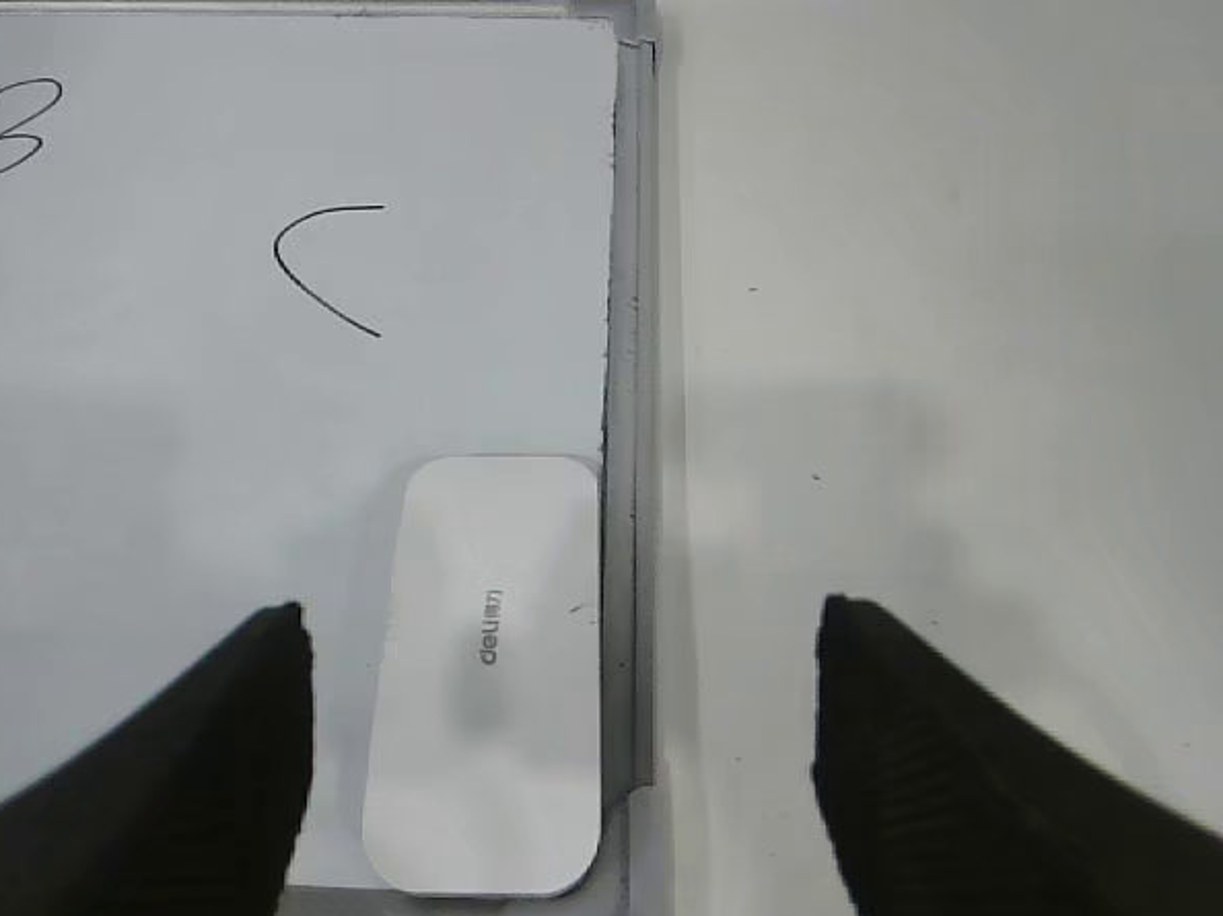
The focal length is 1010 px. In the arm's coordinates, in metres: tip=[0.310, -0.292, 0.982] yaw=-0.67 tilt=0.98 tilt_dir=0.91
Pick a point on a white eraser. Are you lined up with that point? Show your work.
White eraser: at (486, 672)
Spot straight below the gripper: (551, 878)
Offset right in the picture ≈ -0.017 m
Offset up in the picture ≈ 0.053 m
Picture right, in the arm's axes = (cos(yaw), sin(yaw)) = (cos(-0.67), sin(-0.67)) = (0.784, -0.621)
Picture up, in the arm's axes = (-sin(yaw), cos(yaw)) = (0.621, 0.784)
Move = offset right × picture right + offset up × picture up = -0.017 × (0.784, -0.621) + 0.053 × (0.621, 0.784) = (0.020, 0.052) m
New position = tip + move = (0.310, -0.292) + (0.020, 0.052) = (0.330, -0.240) m
Distance to move = √(0.020² + 0.052²) = 0.056 m
Lined up (within 0.02 m)? 0.056 ≥ 0.02, so no
